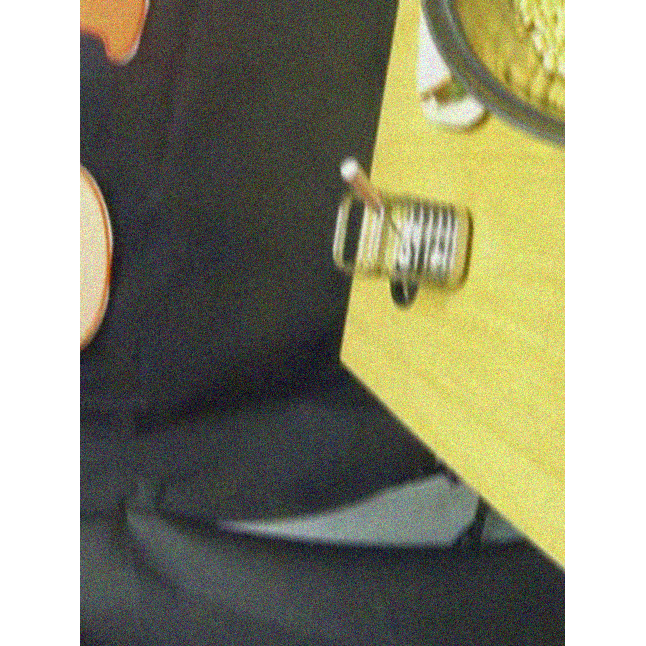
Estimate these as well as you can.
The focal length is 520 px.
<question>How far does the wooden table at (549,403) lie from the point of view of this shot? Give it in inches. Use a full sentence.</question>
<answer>The camera depth at the wooden table at (549,403) is 12.6 inches.</answer>
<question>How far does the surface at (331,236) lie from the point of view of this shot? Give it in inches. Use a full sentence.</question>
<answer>The surface at (331,236) sits 29.2 inches from the camera.</answer>
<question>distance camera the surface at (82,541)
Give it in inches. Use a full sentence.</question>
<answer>Seen from the camera, the surface at (82,541) lies at a depth of 24.1 inches.</answer>
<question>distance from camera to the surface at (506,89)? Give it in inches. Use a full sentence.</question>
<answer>Looking through the camera, the surface at (506,89) is about 6.8 inches away.</answer>
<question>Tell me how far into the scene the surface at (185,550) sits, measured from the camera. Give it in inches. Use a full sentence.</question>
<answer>The camera depth at the surface at (185,550) is 24.9 inches.</answer>
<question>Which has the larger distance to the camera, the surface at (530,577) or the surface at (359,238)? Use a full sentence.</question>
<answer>Measured from the camera, the farther of the surface at (530,577) and the surface at (359,238) is the surface at (530,577).</answer>
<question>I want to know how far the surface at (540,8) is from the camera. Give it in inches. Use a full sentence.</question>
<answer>The distance between the camera and the surface at (540,8) comes out to 7.7 inches.</answer>
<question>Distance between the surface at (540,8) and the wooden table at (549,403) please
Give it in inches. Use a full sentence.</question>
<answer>distance from the surface at (540,8) to the wooden table at (549,403) is roughly 10.1 inches</answer>
